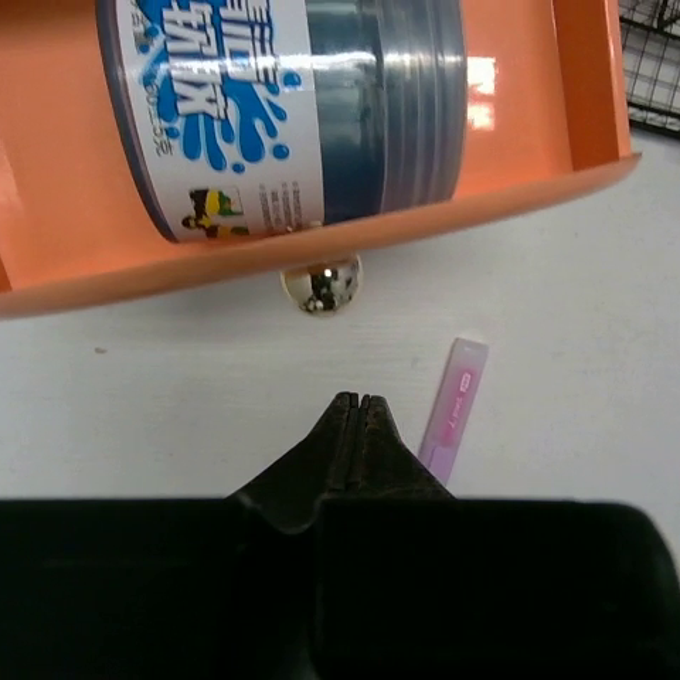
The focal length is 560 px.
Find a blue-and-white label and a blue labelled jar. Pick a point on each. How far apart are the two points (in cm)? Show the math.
Blue-and-white label: pixel (217, 71), depth ~ 10.7 cm
Blue labelled jar: pixel (378, 64), depth ~ 11.5 cm
Difference in the image plane ~ 3.2 cm
Depth difference = 11.5 - 10.7 = 0.8 cm
Total distance = sqrt(difference in the image plane**2 + depth difference**2) = sqrt(3.2**2 + 0.8**2) = 3.3 cm
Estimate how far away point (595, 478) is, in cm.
42.1
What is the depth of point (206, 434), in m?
0.368
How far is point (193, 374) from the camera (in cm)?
35.8
